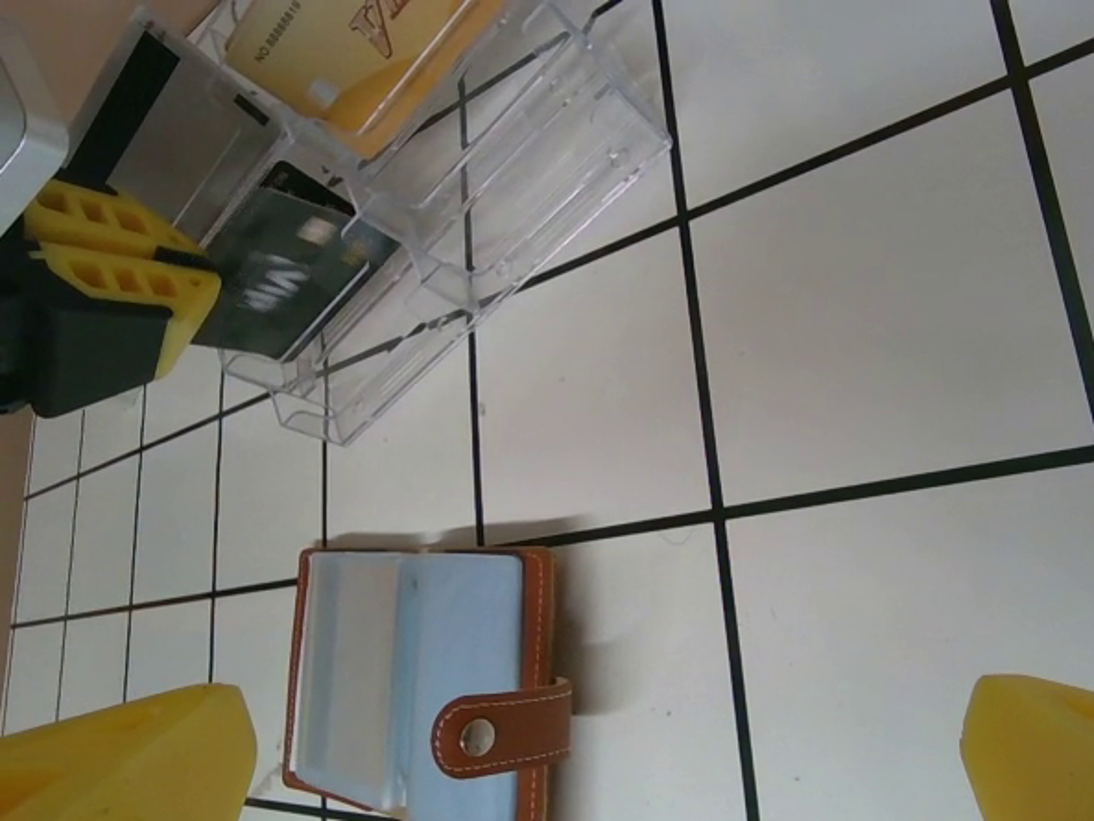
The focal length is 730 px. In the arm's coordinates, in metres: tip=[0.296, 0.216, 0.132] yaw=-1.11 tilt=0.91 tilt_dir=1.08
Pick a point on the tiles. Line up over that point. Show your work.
Tiles: pixel (886, 333)
Where the gripper would land: (884, 666)
Gap right in the image ≈ 0.010 m
Gap up in the image ≈ 0.088 m
Image right, in the arm's axes = (cos(yaw), sin(yaw)) = (cos(-1.11), sin(-1.11)) = (0.445, -0.896)
Image up, in the arm's axes = (-sin(yaw), cos(yaw)) = (0.896, 0.445)
Move = gap right × image right + gap up × image up = 0.010 × (0.445, -0.896) + 0.088 × (0.896, 0.445) = (0.083, 0.030) m
Goal = tip + move = (0.296, 0.216) + (0.083, 0.030) = (0.379, 0.246) m
Distance to move = √(0.083² + 0.030²) = 0.088 m
Lined up already (within 0.02 m)? 0.088 ≥ 0.02, so no
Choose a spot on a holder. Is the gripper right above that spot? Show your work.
Holder: pixel (416, 683)
Where the gripper would land: (884, 666)
Gap right in the image ≈ -0.163 m
Gap up in the image ≈ -0.009 m
Image right, in the arm's axes = (cos(yaw), sin(yaw)) = (cos(-1.11), sin(-1.11)) = (0.445, -0.896)
Image up, in the arm's axes = (-sin(yaw), cos(yaw)) = (0.896, 0.445)
Move = gap right × image right + gap up × image up = -0.163 × (0.445, -0.896) + (-0.009) × (0.896, 0.445) = (-0.081, 0.142) m
Goal = tip + move = (0.296, 0.216) + (-0.081, 0.142) = (0.215, 0.358) m
Distance to move = √((-0.081)² + 0.142²) = 0.163 m
Lined up (within 0.02 m)? 0.163 ≥ 0.02, so no
